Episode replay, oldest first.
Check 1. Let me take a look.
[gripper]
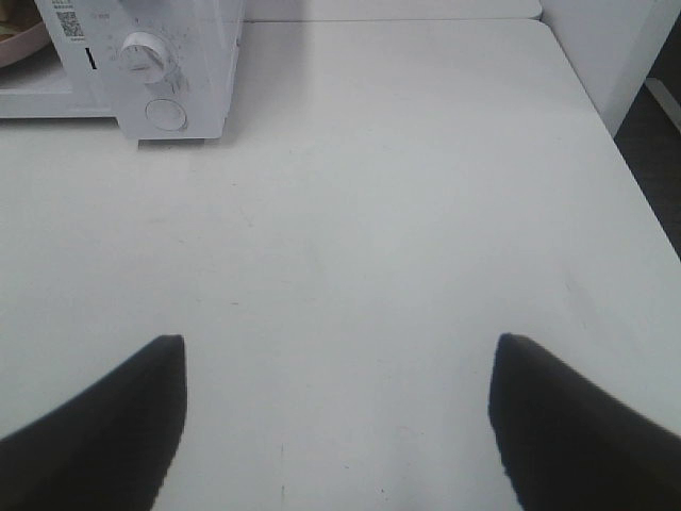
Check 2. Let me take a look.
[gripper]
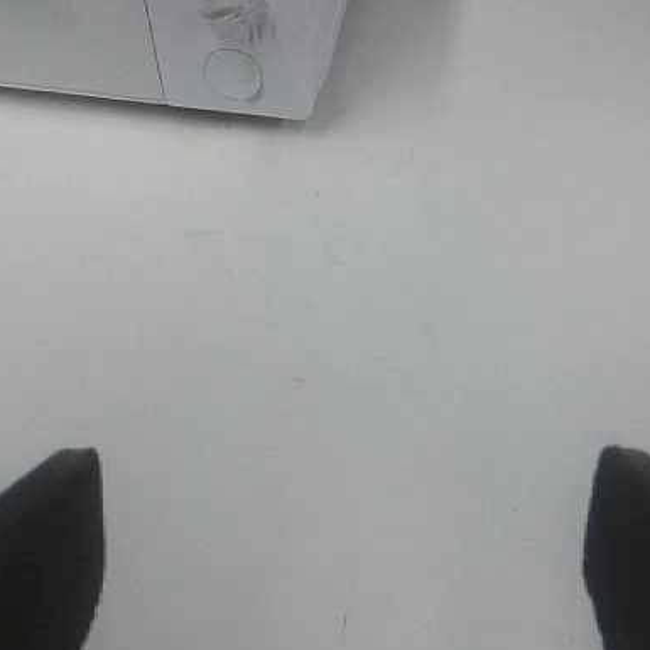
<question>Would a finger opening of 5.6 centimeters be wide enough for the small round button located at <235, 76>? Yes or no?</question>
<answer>Yes</answer>
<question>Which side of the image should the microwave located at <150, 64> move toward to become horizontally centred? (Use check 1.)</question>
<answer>Right</answer>
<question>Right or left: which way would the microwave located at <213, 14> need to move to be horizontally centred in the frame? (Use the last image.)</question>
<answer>Right</answer>
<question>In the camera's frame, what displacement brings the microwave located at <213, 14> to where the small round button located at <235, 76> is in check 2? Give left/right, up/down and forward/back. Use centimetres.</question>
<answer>Right 0.5 centimeters; down 2.0 centimeters; forward 5.1 centimeters</answer>
